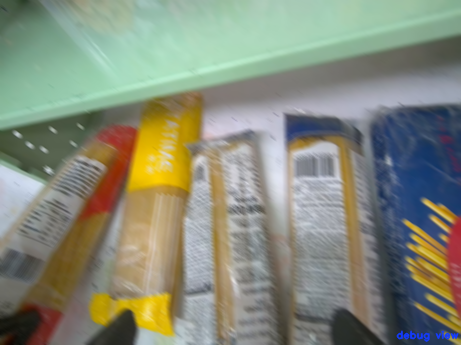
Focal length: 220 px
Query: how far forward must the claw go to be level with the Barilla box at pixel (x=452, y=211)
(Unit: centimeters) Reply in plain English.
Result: Looking down the gripper's axis, the fingertips are behind the Barilla box at pixel (x=452, y=211) by 5.5 centimeters.
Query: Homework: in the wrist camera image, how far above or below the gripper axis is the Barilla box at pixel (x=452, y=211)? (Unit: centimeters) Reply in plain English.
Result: In the gripper frame, the vertical correction needed to align with the Barilla box at pixel (x=452, y=211) is 1.9 centimeters up.
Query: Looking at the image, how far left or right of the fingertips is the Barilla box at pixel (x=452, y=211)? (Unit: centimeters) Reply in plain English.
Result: The lateral shift required before the jaws line up with the Barilla box at pixel (x=452, y=211) is 14.0 centimeters right.
